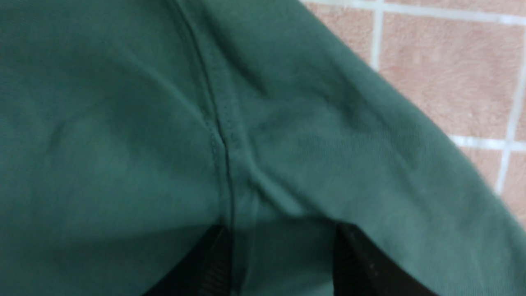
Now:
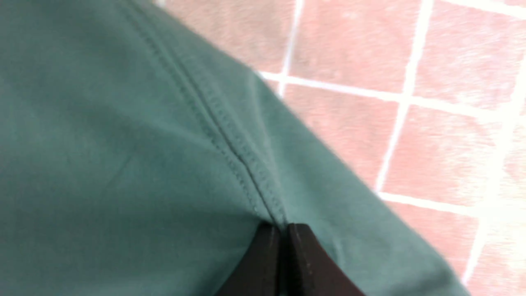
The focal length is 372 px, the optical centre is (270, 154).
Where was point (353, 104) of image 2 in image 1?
[473, 30]
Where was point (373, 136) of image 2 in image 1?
[498, 70]
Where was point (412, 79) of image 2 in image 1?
out of view
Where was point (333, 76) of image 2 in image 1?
out of view
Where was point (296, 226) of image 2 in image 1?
on the gripper
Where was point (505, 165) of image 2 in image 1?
out of view
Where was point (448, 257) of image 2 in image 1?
out of view
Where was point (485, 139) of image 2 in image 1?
out of view
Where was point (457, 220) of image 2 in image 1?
out of view
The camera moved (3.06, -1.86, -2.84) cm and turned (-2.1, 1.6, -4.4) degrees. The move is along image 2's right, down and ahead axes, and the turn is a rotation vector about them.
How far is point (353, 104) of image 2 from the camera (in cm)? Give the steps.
Same point in image 1: (473, 30)
Lens distortion: small
Corrected for the turn = (473, 30) rotated by (2.1, -1.6, 4.4) degrees = (471, 32)
Parallax in x = 471 − 353 = 118 px
Pixels from centre = 471 − 270 = 201 px
Depth = (focal length × move right − pixels from centre × move ahead) ÷ parallax = (372 × 3.06 − 201 × (-2.84)) ÷ 118 = (1138.32 − (-570.84)) ÷ 118 = 1709.16 ÷ 118 = 14.5 cm
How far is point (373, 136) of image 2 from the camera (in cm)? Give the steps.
Same point in image 1: (498, 70)
Lens distortion: small
Corrected for the turn = (498, 70) rotated by (2.1, -1.6, 4.4) degrees = (492, 74)
Parallax in x = 492 − 373 = 119 px
Pixels from centre = 492 − 270 = 222 px
Depth = (focal length × move right − pixels from centre × move ahead) ÷ parallax = (372 × 3.06 − 222 × (-2.84)) ÷ 119 = (1138.32 − (-630.48)) ÷ 119 = 1768.8 ÷ 119 = 14.9 cm
